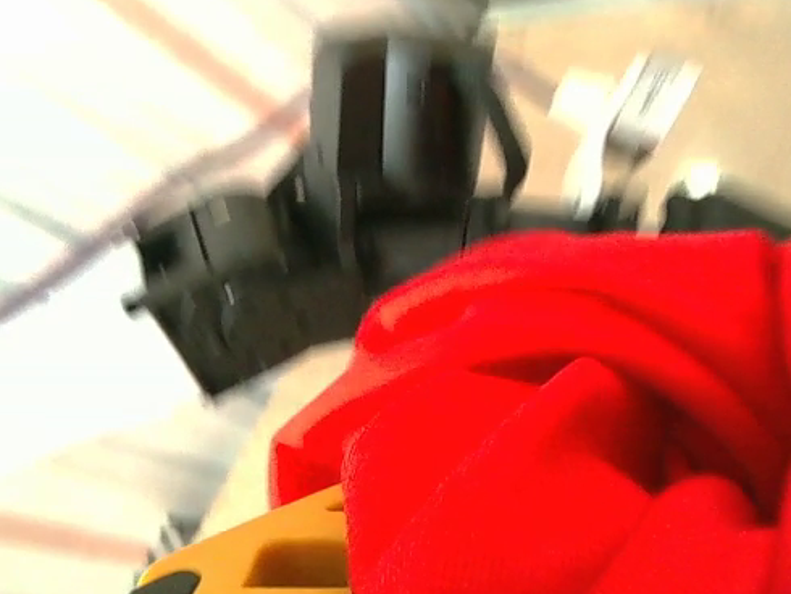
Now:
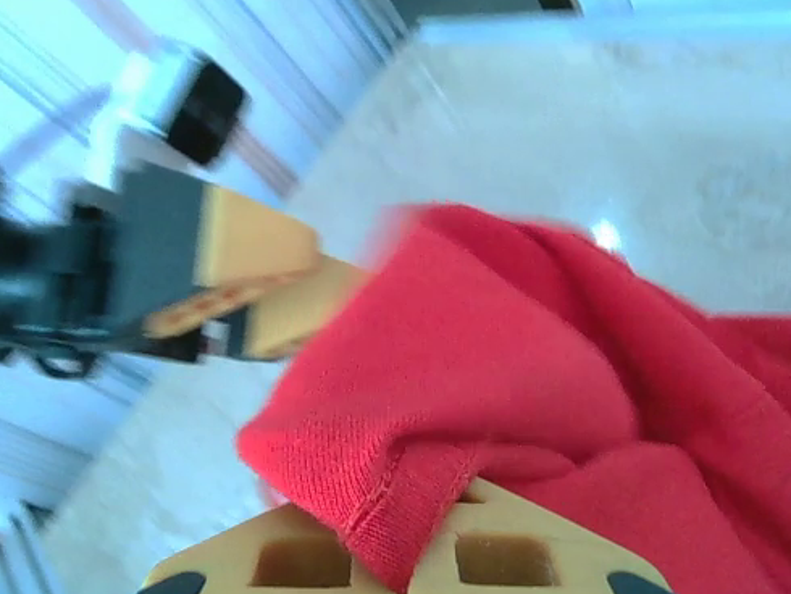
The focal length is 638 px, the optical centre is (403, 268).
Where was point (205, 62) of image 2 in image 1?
moved
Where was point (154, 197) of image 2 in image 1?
moved
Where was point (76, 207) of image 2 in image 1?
moved
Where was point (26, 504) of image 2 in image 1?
[171, 517]
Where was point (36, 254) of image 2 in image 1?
moved
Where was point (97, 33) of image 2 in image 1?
[181, 67]
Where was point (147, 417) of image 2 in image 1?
[269, 430]
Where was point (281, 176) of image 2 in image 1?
hidden
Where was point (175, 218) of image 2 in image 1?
moved
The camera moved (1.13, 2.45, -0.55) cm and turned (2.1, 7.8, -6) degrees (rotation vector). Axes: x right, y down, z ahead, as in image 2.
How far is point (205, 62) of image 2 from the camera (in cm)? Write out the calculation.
Match in image 1: it moved, so can't triangulate
Depth by eye ≈ 27.1 cm
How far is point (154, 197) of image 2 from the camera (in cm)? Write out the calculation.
Match in image 1: it moved, so can't triangulate
Depth by eye ≈ 21.7 cm
